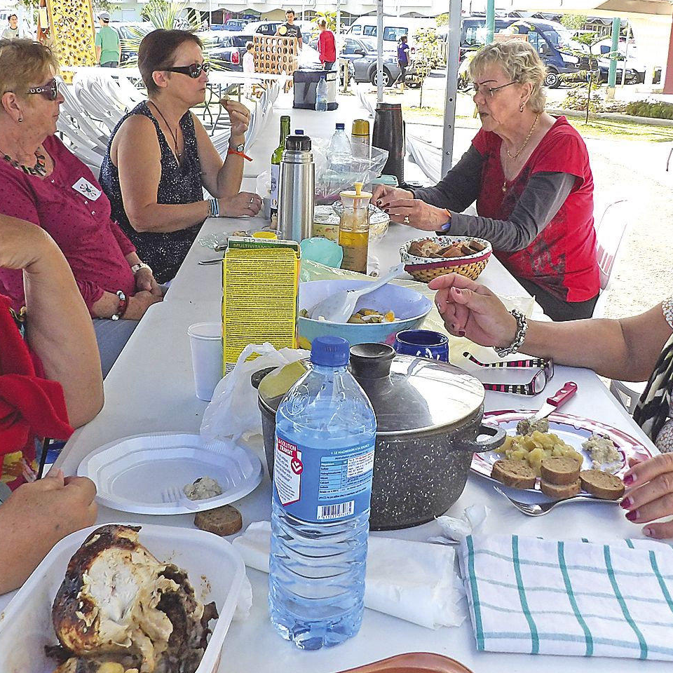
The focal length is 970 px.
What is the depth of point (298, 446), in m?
0.907
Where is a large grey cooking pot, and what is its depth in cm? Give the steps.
Location: (404, 430)
Edges: (256, 374), (470, 461)
Apparent span = √((470 − 256)² + (461 − 374)²) = 231 px
True span ≈ 26.3 cm
Distance = focal length × true span / apparent span = 970 × 26.3 / 231 = 110.4 cm
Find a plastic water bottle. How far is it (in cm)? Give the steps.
Location: (322, 502)
Edges: (314, 648), (330, 335)
Apparent span = √((330 − 314)² + (648 − 335)²) = 313 px
True span ≈ 30.9 cm
Distance = focal length × true span / apparent span = 970 × 30.9 / 313 = 95.8 cm
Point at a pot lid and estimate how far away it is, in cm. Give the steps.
Location: (397, 390)
Edges: (265, 376), (482, 400)
Apparent span = √((482 − 265)² + (400 − 376)²) = 218 px
True span ≈ 24.8 cm
Distance = focal length × true span / apparent span = 970 × 24.8 / 218 = 110.3 cm
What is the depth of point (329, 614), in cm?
96.5
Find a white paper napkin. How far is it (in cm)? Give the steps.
Location: (391, 577)
Edges: (237, 537), (465, 595)
Apparent span = √((465 − 237)² + (595 − 537)²) = 235 px
True span ≈ 25.0 cm
Distance = focal length × true span / apparent span = 970 × 25.0 / 235 = 103.2 cm
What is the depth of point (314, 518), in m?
0.920
